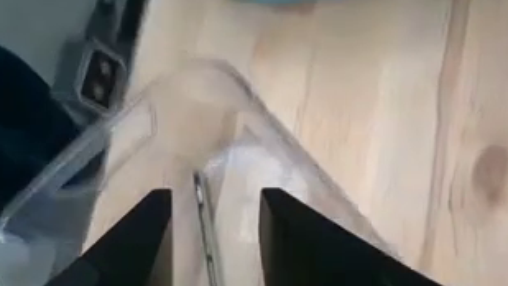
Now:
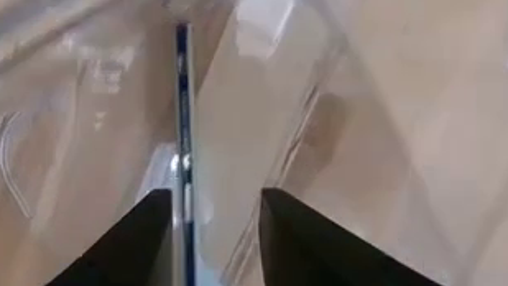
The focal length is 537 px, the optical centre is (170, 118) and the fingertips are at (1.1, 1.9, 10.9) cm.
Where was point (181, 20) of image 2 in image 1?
[196, 171]
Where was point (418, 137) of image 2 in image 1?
[357, 198]
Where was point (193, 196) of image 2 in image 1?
[217, 268]
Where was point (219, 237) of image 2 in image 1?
out of view
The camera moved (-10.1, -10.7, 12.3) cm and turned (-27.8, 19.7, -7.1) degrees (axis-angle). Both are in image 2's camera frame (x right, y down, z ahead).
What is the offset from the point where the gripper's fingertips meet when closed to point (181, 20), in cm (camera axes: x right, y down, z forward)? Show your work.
Same point in image 1: (196, 171)
Lens distortion: small
Without the rotation = (196, 171) rotated by (27.8, -19.7, 7.1) degrees = (8, -117)
Parallax in x = 8 - 181 = -173 px
Pixels from centre = 8 - 170 = -162 px
Depth = (focal length × move right - pixels from centre × move ahead) / parallax = (537 × (-10.1) - (-162) × 12.3) / (-173) = (-5423.7 - (-1992.6)) / (-173) = -3431.1 / (-173) = 19.8 cm
Right of the camera = (x - centre x) × depth / focal length = (181 - 170) × 19.8 / 537 = 0.4 cm
Down from the camera = (y - centre y) × depth / focal length = (20 - 118) × 19.8 / 537 = -3.6 cm
From the fingertips = (right, down, depth) - fingertips = (0.4, -3.6, 19.8) - (1.1, 1.9, 10.9) = (-0.7, -5.5, 8.9) cm
Between the fingers? no
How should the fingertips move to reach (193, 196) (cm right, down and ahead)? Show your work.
Same point in image 1: (217, 268)
Lens distortion: small
Without the rotation = (217, 268) rotated by (27.8, -19.7, 7.1) degrees = (24, -7)
Parallax in y = -7 - 196 = -203 px
Pixels from centre = -7 - 118 = -125 px
Depth = (focal length × move down - pixels from centre × move ahead) / parallax = (537 × (-10.7) - (-125) × 12.3) / (-203) = (-5745.9 - (-1537.5)) / (-203) = -4208.4 / (-203) = 20.7 cm
Right of the camera = (x - centre x) × depth / focal length = (193 - 170) × 20.7 / 537 = 0.9 cm
Down from the camera = (y - centre y) × depth / focal length = (196 - 118) × 20.7 / 537 = 3.0 cm
From the fingertips = (right, down, depth) - fingertips = (0.9, 3.0, 20.7) - (1.1, 1.9, 10.9) = (-0.2, 1.1, 9.8) cm
Between the fingers? no
